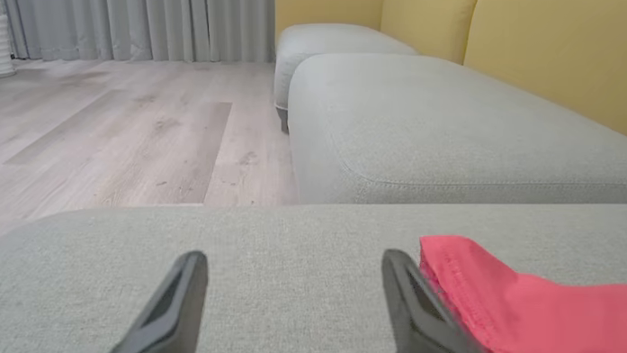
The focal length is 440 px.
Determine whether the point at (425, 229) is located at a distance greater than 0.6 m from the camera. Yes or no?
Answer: No.
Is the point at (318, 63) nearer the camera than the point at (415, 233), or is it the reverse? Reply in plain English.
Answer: Between the point at (318, 63) and the point at (415, 233), the one closer to the camera is the point at (415, 233).
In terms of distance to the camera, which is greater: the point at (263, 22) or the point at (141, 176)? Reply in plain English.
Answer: Between the point at (263, 22) and the point at (141, 176), the more distant from the lens is the point at (263, 22).
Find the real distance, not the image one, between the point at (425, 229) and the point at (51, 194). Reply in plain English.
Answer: The estimated distance from the point at (51, 194) to the point at (425, 229) is 1.25 m.
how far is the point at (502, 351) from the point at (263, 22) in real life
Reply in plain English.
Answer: The Euclidean distance from the point at (263, 22) to the point at (502, 351) measures 3.63 m.
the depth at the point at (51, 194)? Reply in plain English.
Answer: Measured from the camera, the point at (51, 194) is 1.27 m away.
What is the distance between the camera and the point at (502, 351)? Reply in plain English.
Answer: The range from the camera to the point at (502, 351) is 0.21 m.
